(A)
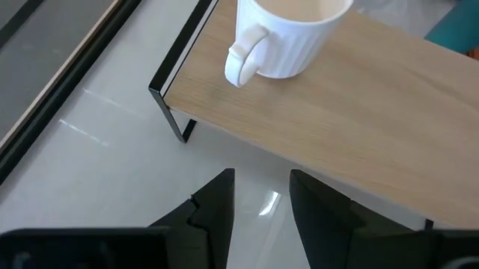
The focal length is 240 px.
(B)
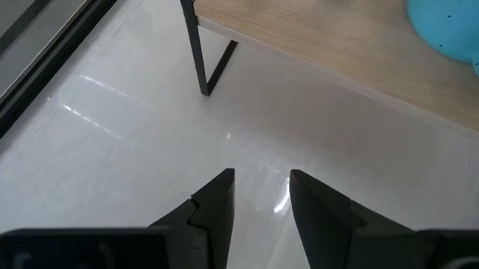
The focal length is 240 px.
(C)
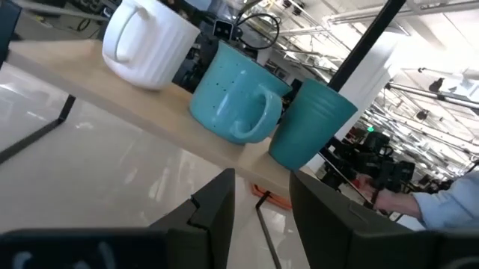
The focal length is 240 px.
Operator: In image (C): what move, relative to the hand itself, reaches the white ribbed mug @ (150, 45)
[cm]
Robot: 10.8 to the left, 6.0 up, 17.8 forward
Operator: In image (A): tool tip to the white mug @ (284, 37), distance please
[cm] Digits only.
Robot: 11.4
